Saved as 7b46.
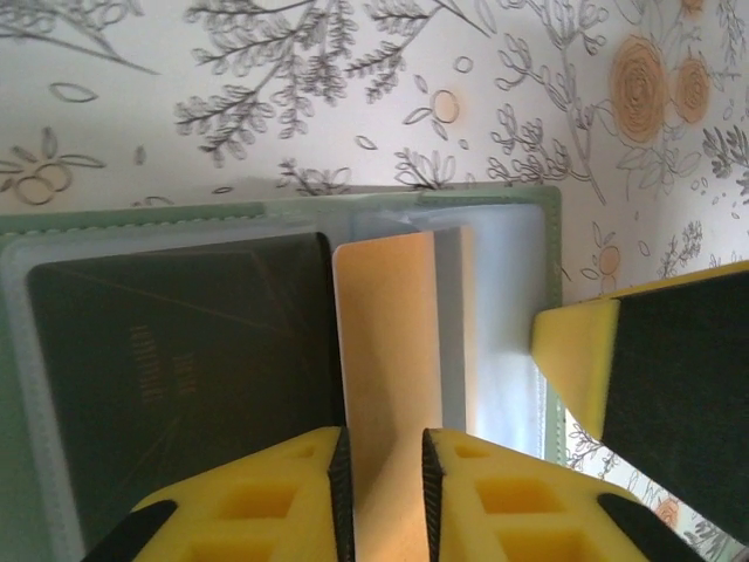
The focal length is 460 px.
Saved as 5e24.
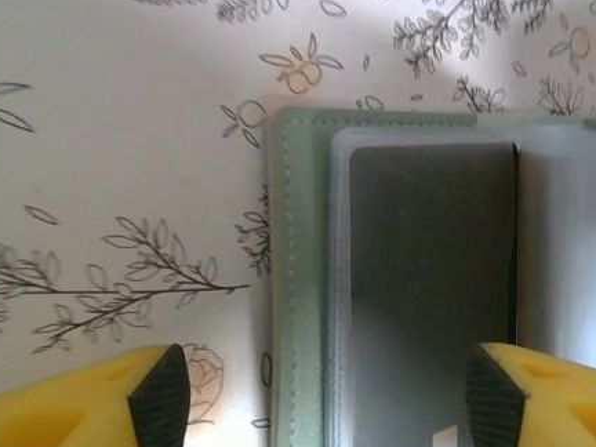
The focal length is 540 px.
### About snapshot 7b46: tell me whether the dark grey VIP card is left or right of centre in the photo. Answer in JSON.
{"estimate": "left"}

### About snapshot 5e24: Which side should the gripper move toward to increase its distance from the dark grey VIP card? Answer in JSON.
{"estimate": "left"}

